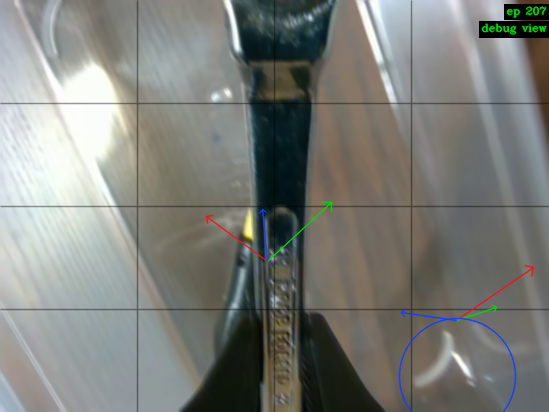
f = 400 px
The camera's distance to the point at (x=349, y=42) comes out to 193 mm.
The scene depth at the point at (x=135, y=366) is 249 mm.
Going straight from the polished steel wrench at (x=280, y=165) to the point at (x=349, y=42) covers 146 mm.
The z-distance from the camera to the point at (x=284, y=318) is 87 mm.
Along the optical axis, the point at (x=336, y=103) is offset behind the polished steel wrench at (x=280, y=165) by 129 mm.
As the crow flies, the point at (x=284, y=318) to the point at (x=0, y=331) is 242 mm.
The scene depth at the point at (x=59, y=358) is 251 mm.
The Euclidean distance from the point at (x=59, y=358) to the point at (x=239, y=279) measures 130 mm.
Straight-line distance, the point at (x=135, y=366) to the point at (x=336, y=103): 198 mm.
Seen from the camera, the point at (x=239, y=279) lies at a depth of 225 mm.
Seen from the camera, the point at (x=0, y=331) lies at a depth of 248 mm.
